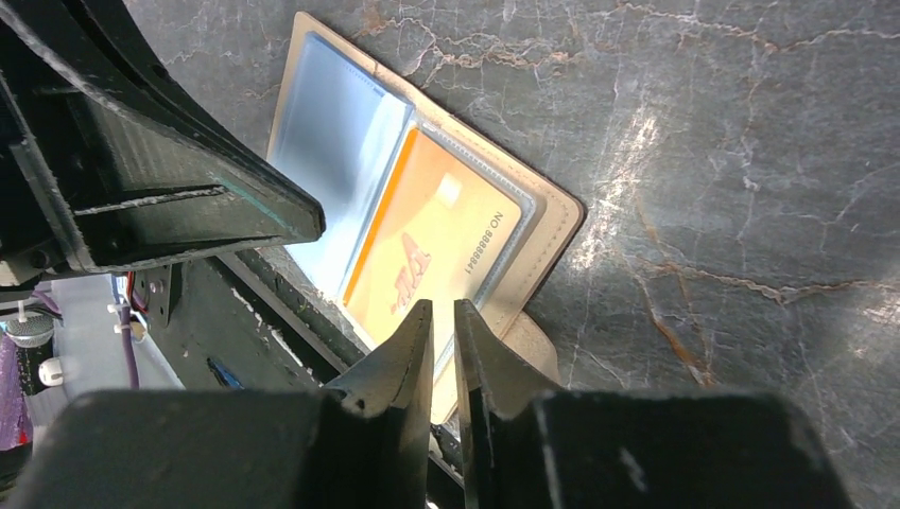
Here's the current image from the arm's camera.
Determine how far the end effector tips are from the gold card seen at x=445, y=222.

From the end effector fingertips to the gold card seen at x=445, y=222 it is 3.1 cm.

